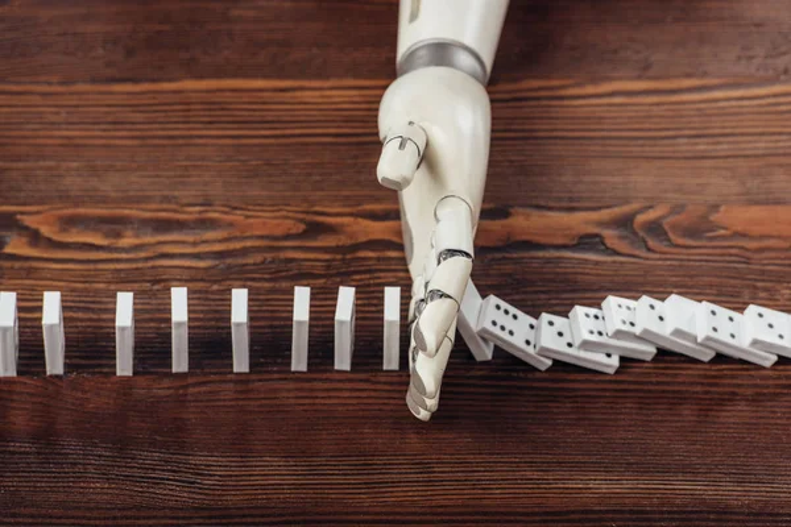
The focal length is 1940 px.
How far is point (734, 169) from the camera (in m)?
1.21
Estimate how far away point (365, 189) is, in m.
1.19
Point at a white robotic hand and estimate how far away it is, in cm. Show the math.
Pixel: (435, 206)
Opposite edges: (427, 419), (438, 66)
Size in pixels = √((438 - 427)² + (419 - 66)²) = 353 px
Actual size ≈ 18.8 cm
Depth = focal length · actual size / size in pixels = 1940 · 18.8 / 353 = 103.3 cm
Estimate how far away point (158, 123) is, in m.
1.22
